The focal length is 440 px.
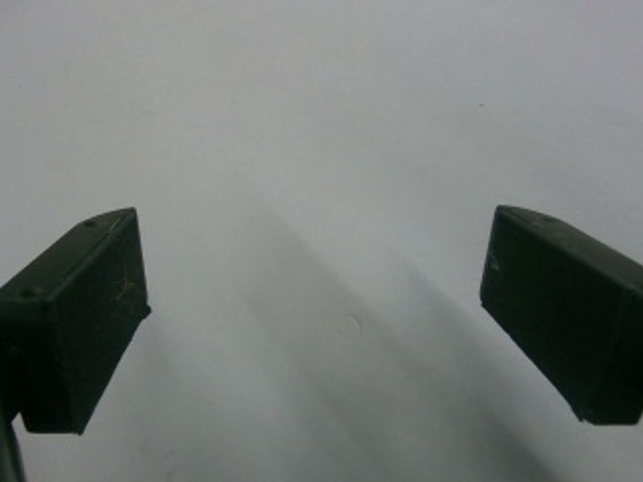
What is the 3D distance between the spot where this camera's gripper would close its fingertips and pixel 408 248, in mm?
37

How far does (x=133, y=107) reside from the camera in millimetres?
182

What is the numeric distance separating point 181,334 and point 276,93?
10.0cm

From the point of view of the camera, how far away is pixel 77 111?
186 millimetres

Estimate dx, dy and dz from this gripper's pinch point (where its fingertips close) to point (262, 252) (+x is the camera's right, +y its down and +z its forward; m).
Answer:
(-0.018, -0.003, 0.030)

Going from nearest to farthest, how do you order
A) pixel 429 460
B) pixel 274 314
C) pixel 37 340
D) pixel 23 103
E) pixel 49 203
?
1. pixel 37 340
2. pixel 429 460
3. pixel 274 314
4. pixel 49 203
5. pixel 23 103

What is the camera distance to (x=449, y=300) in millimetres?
127

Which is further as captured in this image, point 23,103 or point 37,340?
point 23,103

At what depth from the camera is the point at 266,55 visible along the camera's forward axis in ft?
0.603

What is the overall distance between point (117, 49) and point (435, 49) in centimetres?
14.5

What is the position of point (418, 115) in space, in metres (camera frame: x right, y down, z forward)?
(0.034, -0.045, 0.158)

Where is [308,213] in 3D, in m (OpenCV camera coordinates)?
(-0.005, -0.009, 0.147)

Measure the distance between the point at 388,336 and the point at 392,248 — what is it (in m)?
0.028

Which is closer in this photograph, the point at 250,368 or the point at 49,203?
the point at 250,368

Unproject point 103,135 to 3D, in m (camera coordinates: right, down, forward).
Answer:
(-0.092, -0.045, 0.177)

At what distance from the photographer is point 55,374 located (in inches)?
2.52

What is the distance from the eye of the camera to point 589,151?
0.142 meters

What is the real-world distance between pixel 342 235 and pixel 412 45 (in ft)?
0.285

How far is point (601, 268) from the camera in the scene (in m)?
0.071

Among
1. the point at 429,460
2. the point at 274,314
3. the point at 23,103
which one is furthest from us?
the point at 23,103

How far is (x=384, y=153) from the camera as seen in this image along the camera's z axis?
153 mm

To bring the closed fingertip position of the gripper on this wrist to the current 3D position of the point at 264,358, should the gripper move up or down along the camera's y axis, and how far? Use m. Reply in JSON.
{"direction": "down", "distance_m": 0.028}

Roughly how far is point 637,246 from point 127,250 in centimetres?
13.3

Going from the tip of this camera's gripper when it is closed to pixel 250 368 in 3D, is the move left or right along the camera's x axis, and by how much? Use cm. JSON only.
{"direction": "left", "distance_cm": 2.0}

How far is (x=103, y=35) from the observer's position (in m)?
0.208

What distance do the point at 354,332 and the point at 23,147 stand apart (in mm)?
165

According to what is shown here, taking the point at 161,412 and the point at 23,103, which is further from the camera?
the point at 23,103
